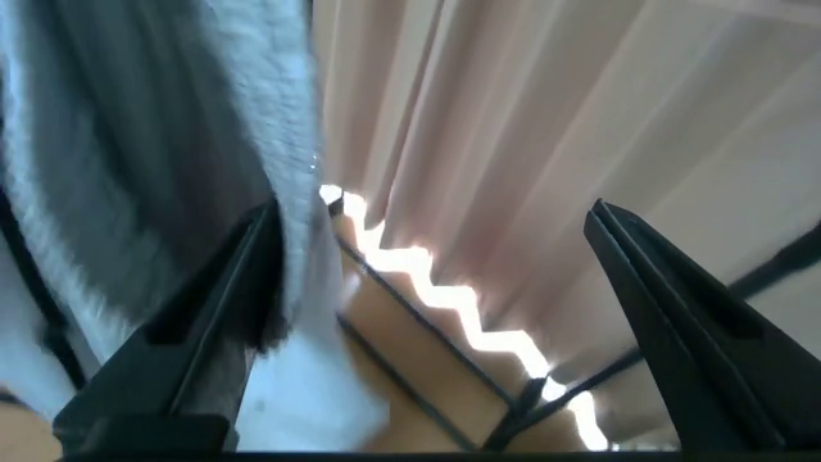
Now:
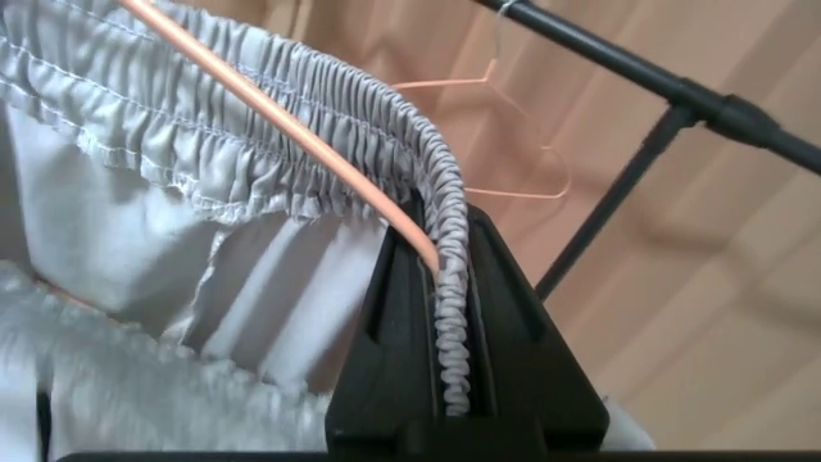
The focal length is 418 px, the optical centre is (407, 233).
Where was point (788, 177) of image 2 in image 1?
out of view
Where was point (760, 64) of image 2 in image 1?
out of view
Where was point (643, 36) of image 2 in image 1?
out of view
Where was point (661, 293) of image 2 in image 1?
out of view
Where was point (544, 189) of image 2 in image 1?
out of view
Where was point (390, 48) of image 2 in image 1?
out of view
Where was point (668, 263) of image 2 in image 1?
out of view
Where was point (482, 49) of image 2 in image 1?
out of view
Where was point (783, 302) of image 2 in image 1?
out of view
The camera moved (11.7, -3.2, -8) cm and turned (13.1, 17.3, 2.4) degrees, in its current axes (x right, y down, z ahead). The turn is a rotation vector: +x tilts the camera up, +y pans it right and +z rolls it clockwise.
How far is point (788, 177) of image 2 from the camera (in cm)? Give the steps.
Match in image 1: out of view, so can't triangulate
Depth: about 52.7 cm
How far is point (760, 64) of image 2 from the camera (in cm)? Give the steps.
Match in image 1: out of view, so can't triangulate
Depth: about 47.9 cm
